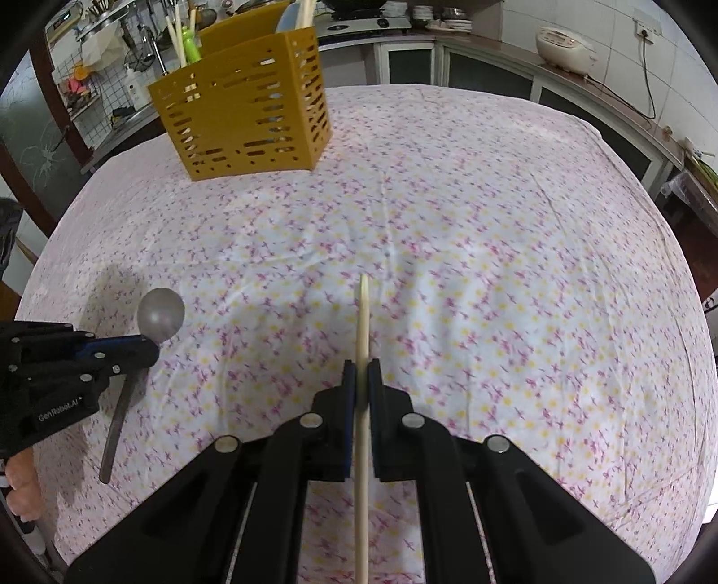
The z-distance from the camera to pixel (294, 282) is one hundred sixty-seven millimetres.
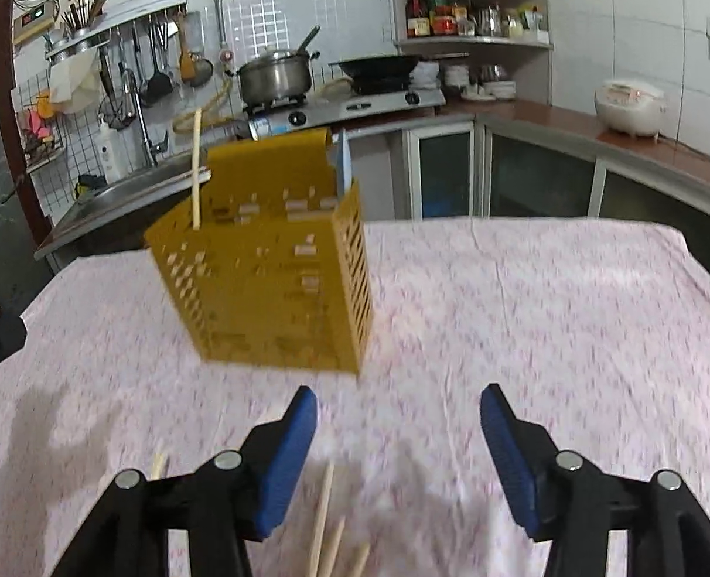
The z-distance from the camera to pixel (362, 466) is two hundred eight millimetres.
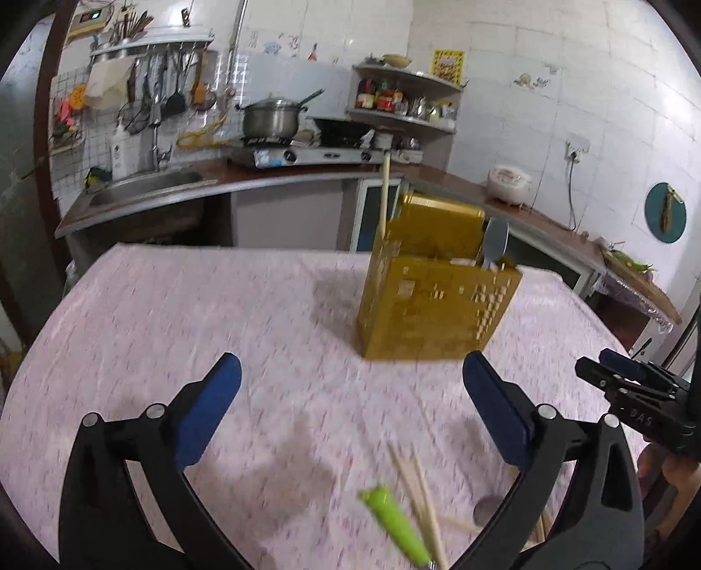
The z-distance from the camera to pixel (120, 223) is six hundred two millimetres.
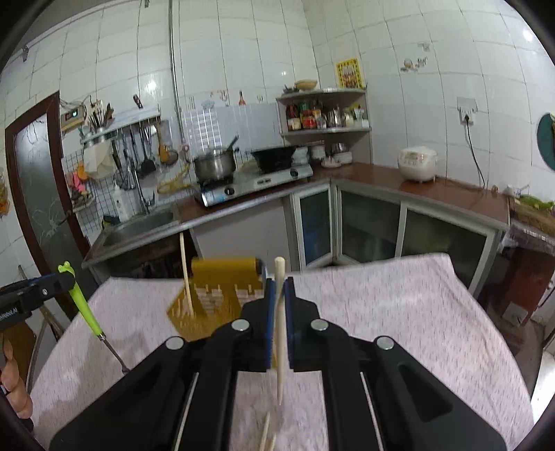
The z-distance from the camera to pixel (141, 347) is three hundred twenty-four millimetres.
